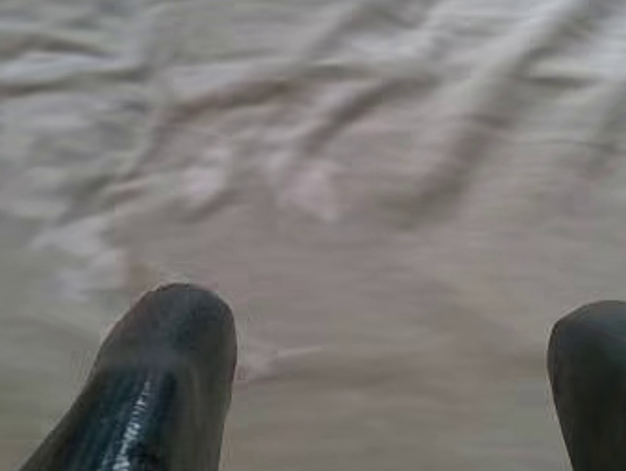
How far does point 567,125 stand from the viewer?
35.3 cm

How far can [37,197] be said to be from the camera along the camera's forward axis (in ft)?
0.995

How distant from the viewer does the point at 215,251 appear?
29.6cm

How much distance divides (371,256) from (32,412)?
0.139 m

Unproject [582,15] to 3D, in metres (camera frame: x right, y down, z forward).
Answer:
(0.145, -0.118, 0.405)

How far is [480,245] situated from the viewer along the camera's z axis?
310 mm

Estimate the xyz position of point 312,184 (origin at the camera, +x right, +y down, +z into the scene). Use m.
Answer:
(-0.001, -0.021, 0.319)

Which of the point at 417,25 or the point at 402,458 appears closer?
the point at 402,458

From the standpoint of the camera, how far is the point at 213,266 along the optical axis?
293 millimetres

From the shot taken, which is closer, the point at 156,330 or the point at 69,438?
the point at 69,438

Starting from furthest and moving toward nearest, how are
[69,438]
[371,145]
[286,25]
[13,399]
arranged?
[286,25]
[371,145]
[13,399]
[69,438]

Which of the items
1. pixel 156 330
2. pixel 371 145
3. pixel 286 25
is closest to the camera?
pixel 156 330

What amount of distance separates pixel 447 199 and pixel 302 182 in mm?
63

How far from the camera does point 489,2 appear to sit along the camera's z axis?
1.323ft

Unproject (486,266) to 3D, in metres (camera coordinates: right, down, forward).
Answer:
(0.071, 0.013, 0.304)

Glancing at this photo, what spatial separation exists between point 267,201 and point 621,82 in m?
0.195

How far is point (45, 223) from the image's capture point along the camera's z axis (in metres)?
0.297

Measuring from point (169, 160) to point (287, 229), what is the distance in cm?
6.0

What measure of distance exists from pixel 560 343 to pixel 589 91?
0.299 meters

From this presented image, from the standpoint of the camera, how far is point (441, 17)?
391 mm

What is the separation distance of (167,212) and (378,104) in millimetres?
112

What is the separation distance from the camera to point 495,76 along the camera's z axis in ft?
1.207
